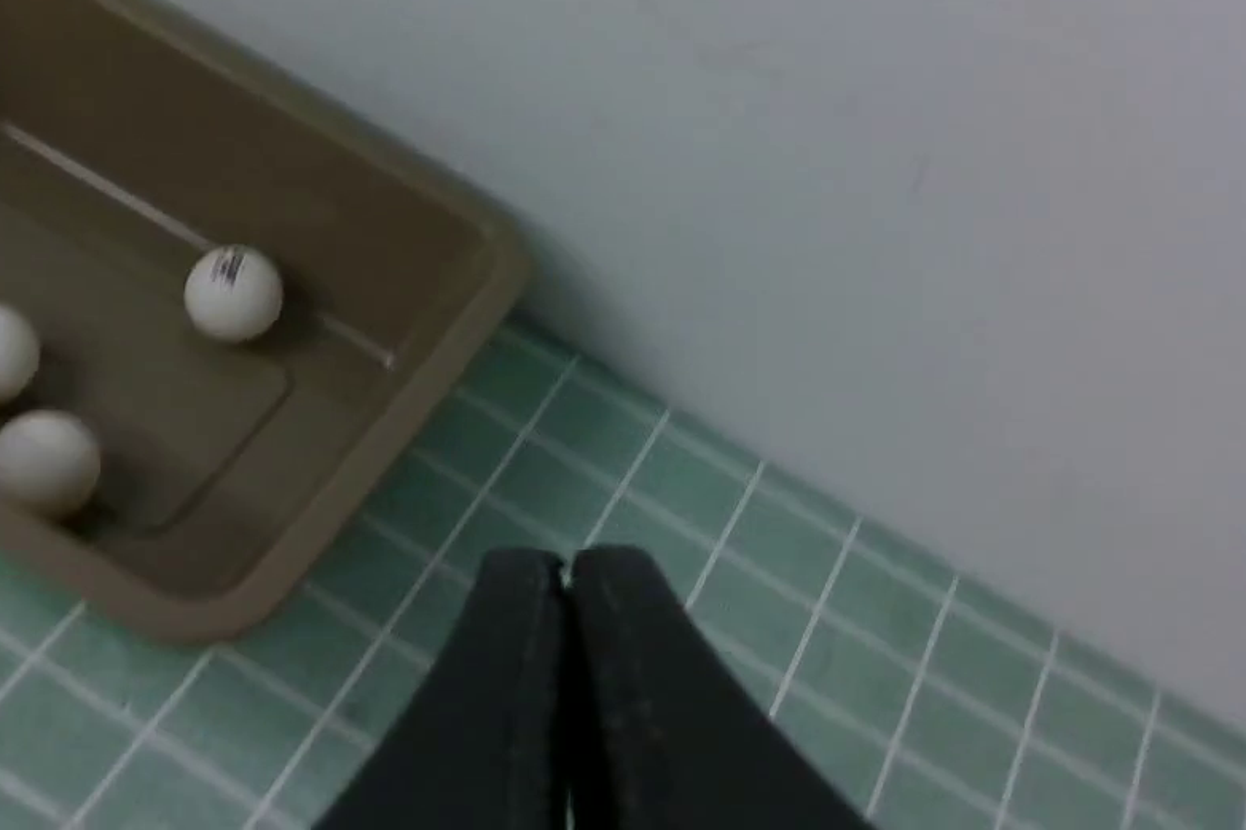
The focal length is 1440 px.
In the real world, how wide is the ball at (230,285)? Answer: about 3.6 centimetres
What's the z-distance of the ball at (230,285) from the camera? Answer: about 54.7 centimetres
